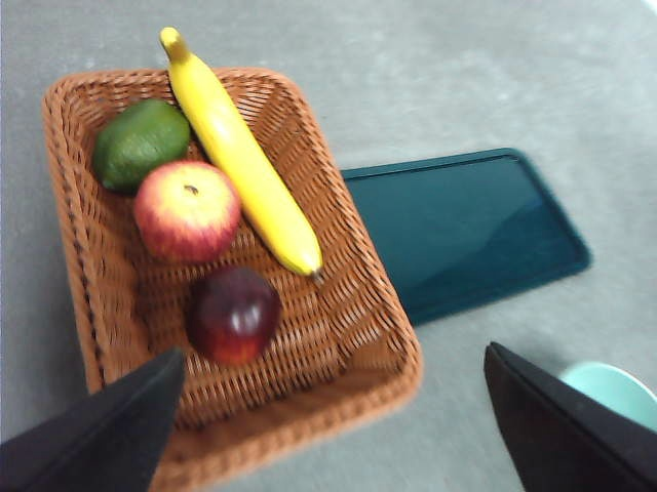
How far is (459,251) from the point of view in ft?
1.470

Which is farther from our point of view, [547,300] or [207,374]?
[547,300]

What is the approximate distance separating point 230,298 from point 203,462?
90 mm

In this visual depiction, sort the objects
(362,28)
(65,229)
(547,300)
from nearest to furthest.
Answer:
(65,229) → (547,300) → (362,28)

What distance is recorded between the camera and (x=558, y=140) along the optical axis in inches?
23.44

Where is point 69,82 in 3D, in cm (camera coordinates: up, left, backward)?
(11.9, 19.2, -33.7)

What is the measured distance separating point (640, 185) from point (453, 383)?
0.414m

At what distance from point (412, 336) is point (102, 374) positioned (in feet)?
0.625

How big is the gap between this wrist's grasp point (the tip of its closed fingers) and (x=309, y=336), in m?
0.234

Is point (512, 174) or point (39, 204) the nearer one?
point (39, 204)

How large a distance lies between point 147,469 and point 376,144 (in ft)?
1.400

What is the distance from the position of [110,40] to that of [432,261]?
0.374 meters

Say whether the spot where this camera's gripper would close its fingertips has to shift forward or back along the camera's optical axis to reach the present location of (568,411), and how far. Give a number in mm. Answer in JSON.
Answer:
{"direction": "back", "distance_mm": 37}

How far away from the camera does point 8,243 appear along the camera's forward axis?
0.329m

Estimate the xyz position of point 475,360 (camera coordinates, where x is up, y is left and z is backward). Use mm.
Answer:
(-97, -119, -400)

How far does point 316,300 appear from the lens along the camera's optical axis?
369 millimetres

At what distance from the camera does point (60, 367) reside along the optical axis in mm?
302

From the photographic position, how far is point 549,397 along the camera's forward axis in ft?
0.299

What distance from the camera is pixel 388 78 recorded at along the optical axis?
0.552 metres

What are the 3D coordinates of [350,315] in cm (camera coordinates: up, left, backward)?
(-5.1, -1.1, -34.8)

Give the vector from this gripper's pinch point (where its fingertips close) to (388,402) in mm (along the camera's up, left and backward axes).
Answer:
(-68, -32, -169)

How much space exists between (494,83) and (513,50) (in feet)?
0.322

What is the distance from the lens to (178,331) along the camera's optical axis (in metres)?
0.325

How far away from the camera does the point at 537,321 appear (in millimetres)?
440

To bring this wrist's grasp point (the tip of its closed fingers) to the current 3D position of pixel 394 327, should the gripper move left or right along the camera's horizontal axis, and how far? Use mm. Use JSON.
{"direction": "right", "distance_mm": 39}

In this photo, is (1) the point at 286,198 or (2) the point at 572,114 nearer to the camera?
(1) the point at 286,198

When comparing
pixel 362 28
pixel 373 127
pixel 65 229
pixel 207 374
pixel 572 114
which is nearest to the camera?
pixel 65 229
